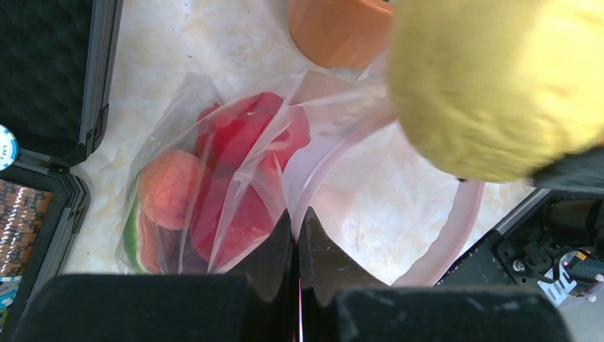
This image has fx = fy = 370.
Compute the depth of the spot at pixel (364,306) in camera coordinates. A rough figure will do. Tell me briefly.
32 millimetres or so.
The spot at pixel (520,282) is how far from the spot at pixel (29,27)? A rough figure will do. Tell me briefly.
~557 millimetres
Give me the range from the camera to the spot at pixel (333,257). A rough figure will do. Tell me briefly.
Roughly 95 millimetres.
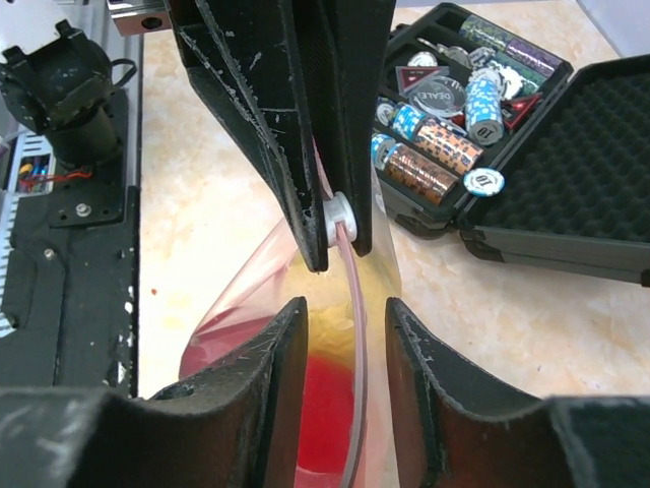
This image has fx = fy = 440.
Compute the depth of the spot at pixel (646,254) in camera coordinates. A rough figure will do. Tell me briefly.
285 millimetres or so.
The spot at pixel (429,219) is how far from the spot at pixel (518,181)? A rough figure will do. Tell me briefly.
~112 millimetres
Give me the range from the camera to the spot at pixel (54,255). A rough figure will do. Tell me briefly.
Roughly 448 millimetres.
